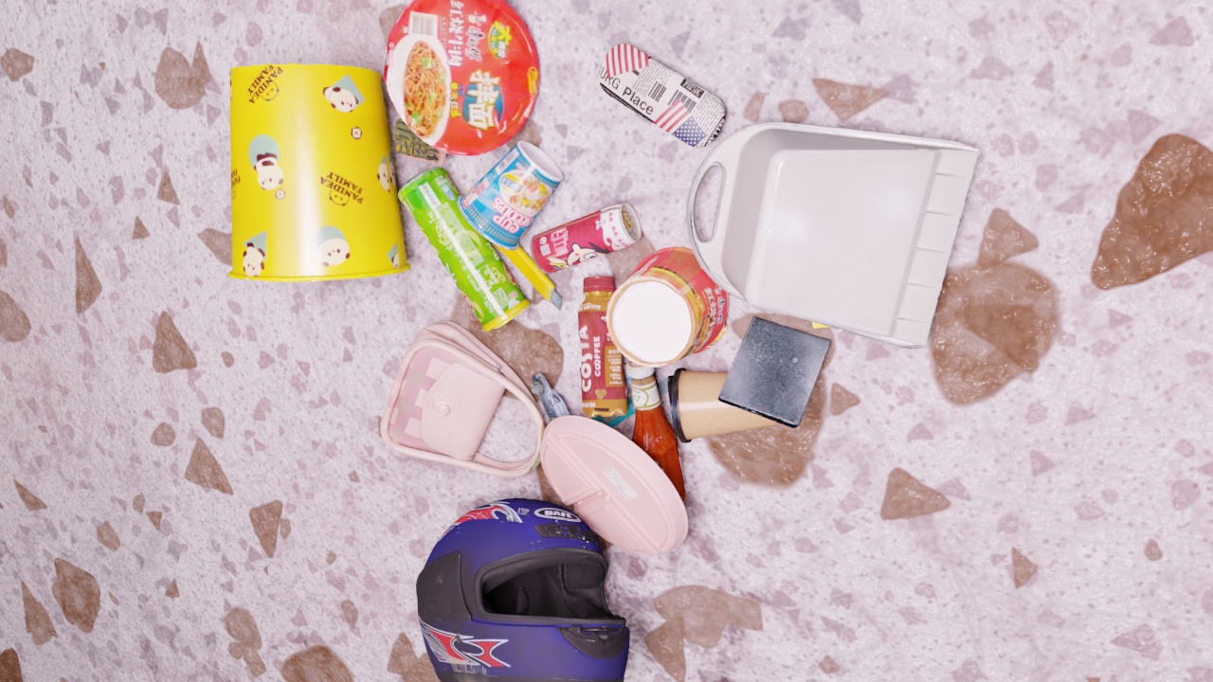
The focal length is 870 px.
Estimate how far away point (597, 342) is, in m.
1.06
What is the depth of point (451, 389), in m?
1.17
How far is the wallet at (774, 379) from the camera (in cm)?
100.3
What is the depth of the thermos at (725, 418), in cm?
104.9
